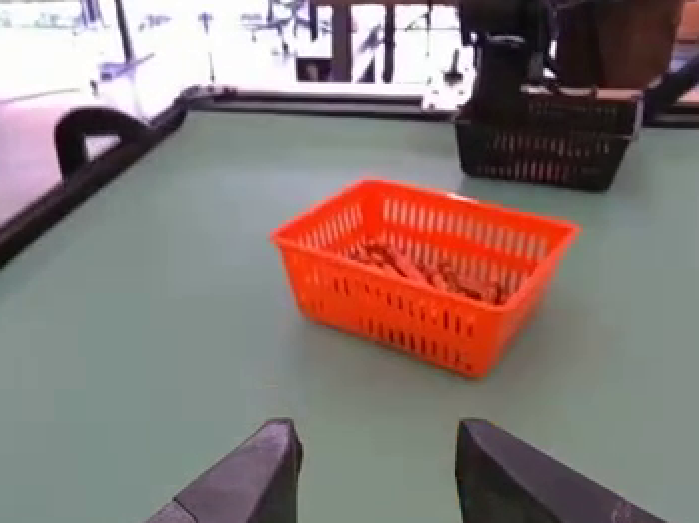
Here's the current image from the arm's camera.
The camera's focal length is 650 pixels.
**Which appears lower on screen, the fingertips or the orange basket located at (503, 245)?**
The fingertips are lower in the photo.

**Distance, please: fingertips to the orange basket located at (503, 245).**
Around 33.3 centimetres to the orange basket.

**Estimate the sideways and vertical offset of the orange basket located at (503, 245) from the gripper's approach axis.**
Move the gripper 10.8 centimetres to the right and 3.0 centimetres down.

